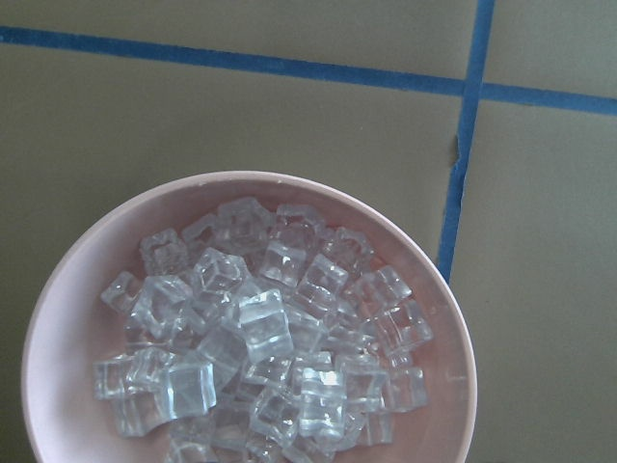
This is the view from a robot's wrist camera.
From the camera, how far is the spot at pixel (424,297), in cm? roughly 21.7 centimetres
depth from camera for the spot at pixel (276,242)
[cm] roughly 23.4 centimetres
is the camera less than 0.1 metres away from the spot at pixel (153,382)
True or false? false
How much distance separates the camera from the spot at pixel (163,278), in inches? roughly 9.2 inches
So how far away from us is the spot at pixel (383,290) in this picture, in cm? roughly 23.6 centimetres
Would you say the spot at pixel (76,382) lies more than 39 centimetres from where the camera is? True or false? false
